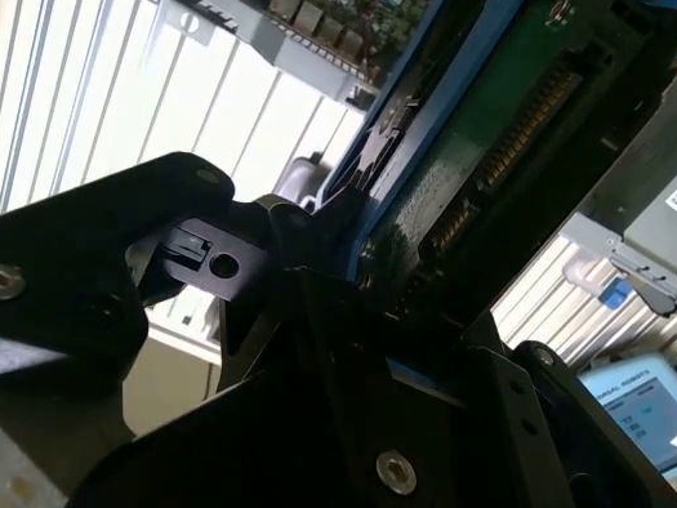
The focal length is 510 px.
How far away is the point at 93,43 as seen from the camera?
419mm

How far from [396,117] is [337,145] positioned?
30.2 cm

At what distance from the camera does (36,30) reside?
1.369 feet

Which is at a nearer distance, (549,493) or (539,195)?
(549,493)

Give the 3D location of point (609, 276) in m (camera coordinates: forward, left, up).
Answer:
(0.338, -0.185, -0.015)

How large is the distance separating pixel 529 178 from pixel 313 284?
0.148 feet

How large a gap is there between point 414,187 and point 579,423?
0.205 feet

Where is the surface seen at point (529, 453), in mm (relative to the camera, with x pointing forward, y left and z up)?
(81, -31, -32)

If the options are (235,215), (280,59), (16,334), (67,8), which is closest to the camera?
(16,334)

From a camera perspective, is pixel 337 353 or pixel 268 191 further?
pixel 268 191

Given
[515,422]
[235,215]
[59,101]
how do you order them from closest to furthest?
[515,422] < [235,215] < [59,101]

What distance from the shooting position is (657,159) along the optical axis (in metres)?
0.29

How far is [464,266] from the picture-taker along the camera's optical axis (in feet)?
0.34

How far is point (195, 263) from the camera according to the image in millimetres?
109

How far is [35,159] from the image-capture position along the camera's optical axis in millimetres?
479

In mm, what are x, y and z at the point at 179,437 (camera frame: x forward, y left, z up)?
(67, 20, -24)

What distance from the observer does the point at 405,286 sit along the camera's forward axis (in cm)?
10.6

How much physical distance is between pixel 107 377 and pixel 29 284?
1.7 centimetres

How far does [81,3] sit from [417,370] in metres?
0.43

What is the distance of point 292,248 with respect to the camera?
4.53 inches

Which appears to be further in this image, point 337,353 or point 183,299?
point 183,299

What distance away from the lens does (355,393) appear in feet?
0.25
